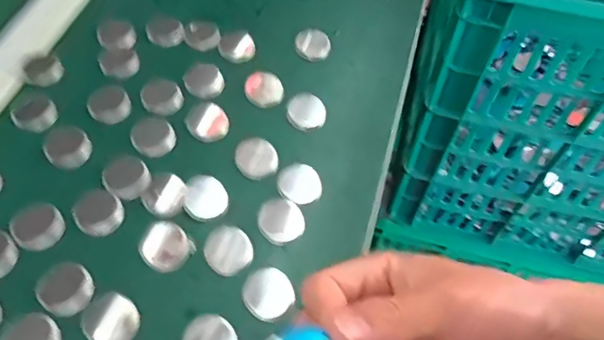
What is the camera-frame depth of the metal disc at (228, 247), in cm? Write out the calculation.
Opposite edges: (228, 225), (228, 276)
Actual span across the view ≈ 3.4 cm
Span in the image = 276 − 225 = 51 px
Focal length ≈ 500 px
Distance = focal length × actual span / span in the image = 500 × 3.4 / 51 = 33.3 cm
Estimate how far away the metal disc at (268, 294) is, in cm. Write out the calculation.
Opposite edges: (251, 273), (283, 314)
Actual span across the view ≈ 3.3 cm
Span in the image = √((283 − 251)² + (314 − 273)²) = 52 px
Distance = focal length × actual span / span in the image = 500 × 3.3 / 52 = 31.7 cm
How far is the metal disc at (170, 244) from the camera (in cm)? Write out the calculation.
Opposite edges: (146, 230), (185, 262)
Actual span across the view ≈ 3.3 cm
Span in the image = √((185 − 146)² + (262 − 230)²) = 50 px
Distance = focal length × actual span / span in the image = 500 × 3.3 / 50 = 33.0 cm
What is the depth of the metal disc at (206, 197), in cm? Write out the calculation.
Opposite edges: (205, 175), (205, 221)
Actual span across the view ≈ 3.2 cm
Span in the image = 221 − 175 = 46 px
Distance = focal length × actual span / span in the image = 500 × 3.2 / 46 = 34.8 cm
